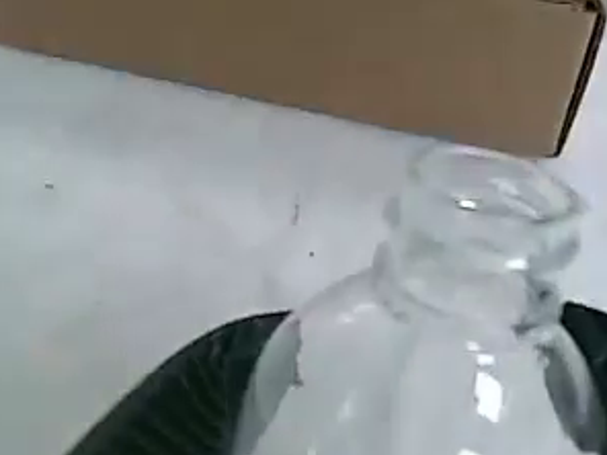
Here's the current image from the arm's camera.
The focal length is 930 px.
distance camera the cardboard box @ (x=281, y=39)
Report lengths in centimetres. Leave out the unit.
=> 24.1
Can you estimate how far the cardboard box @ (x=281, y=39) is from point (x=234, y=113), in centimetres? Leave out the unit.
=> 2.9
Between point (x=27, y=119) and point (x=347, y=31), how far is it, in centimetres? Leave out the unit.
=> 9.4
